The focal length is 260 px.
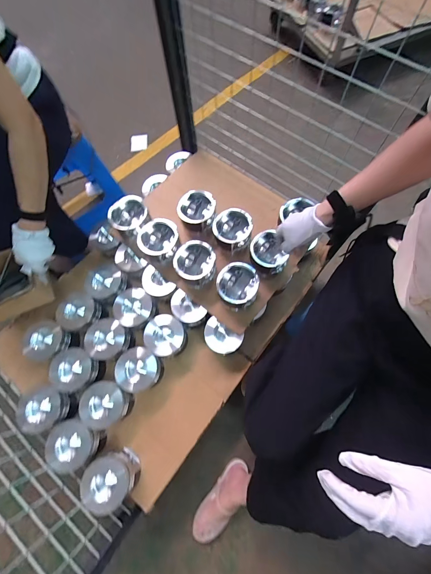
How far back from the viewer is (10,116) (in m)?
0.53

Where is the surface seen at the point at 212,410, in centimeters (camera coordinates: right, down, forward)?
(-0.7, 36.1, 77.6)

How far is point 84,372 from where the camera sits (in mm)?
772

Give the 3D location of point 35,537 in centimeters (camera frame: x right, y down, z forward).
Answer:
(-32.1, 45.0, 49.9)

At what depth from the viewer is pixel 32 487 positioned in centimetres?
58.4

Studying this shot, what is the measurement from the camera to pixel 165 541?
857mm

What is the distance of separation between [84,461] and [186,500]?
415 millimetres

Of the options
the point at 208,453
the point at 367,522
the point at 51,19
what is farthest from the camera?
the point at 51,19

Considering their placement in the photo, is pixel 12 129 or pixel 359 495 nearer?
pixel 359 495

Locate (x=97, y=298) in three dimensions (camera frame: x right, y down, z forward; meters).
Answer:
(-0.353, 0.034, 0.807)

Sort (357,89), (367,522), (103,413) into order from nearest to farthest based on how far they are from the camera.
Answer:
1. (367,522)
2. (357,89)
3. (103,413)

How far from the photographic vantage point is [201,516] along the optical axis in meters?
0.85

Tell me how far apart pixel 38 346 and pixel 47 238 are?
0.31m

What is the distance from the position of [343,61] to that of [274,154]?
3.100 feet

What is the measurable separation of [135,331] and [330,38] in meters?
1.51

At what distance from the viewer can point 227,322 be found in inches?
29.54

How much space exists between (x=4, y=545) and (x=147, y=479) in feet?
1.06

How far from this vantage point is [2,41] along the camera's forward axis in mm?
587

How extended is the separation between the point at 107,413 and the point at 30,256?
0.45 metres

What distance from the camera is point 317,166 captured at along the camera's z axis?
0.68 m

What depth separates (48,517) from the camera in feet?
1.81

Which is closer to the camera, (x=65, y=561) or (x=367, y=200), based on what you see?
(x=367, y=200)

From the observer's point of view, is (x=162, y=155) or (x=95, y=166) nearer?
(x=95, y=166)
